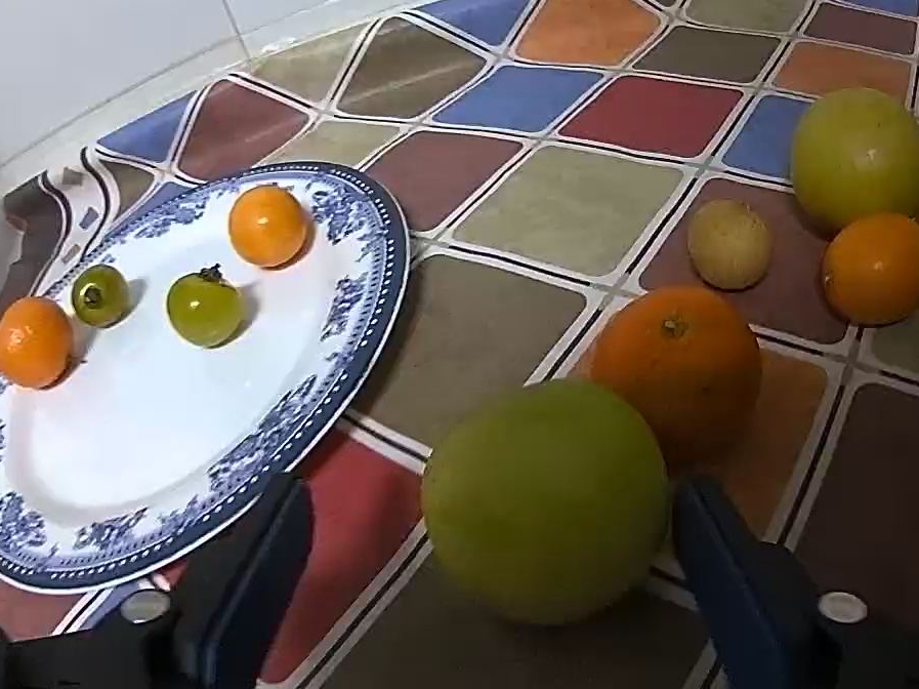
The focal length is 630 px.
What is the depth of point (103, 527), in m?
0.161
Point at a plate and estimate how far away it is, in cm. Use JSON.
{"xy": [85, 481], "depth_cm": 18.5}
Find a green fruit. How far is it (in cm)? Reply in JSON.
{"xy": [546, 494], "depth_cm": 10.4}
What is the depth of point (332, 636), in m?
0.135
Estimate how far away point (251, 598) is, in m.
0.081
